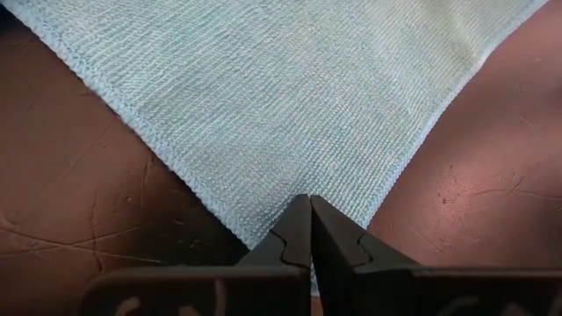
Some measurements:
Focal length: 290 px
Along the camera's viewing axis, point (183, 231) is 0.099 meters out.
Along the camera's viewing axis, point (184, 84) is 0.103 meters out.
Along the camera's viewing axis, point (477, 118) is 0.145 meters out.
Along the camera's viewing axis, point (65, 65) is 0.090 meters out.
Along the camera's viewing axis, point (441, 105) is 0.139 meters out.
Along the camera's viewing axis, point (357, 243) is 0.068 meters out.
